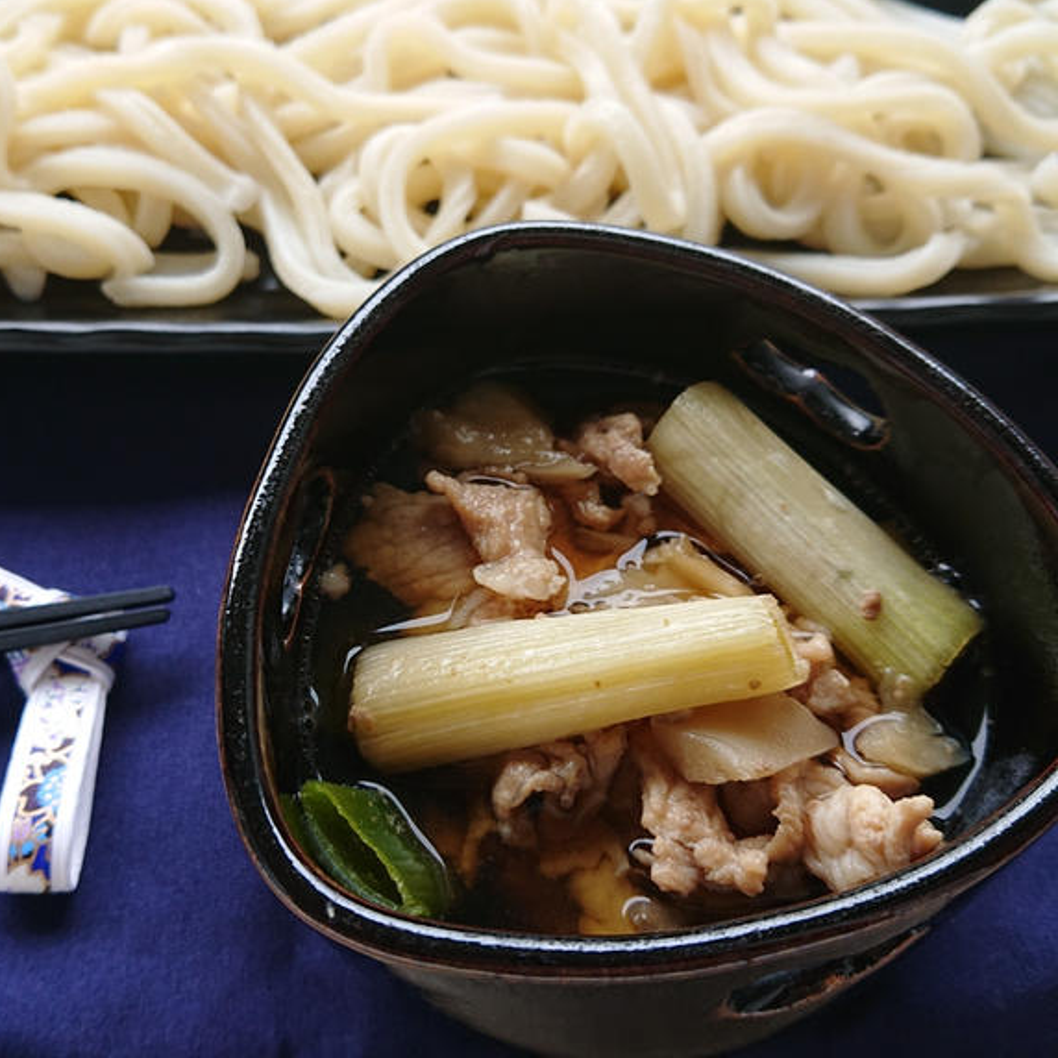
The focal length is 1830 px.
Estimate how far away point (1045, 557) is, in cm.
21.6
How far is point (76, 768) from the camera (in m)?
0.263
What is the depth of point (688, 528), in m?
0.243
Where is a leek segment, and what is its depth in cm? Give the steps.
Location: (561, 676)
Endpoints: (350, 713), (790, 639)
Apparent size = √((790 - 350)² + (713 - 639)²) = 446 px
True size ≈ 5.3 cm
Distance from the camera = focal length · true size / apparent size = 1830 · 5.3 / 446 = 21.7 cm
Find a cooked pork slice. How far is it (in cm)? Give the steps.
Location: (692, 833)
Endpoints: (635, 735), (742, 892)
Apparent size = √((742 - 635)² + (892 - 735)²) = 190 px
True size ≈ 2.2 cm
Distance from the camera = focal length · true size / apparent size = 1830 · 2.2 / 190 = 21.2 cm
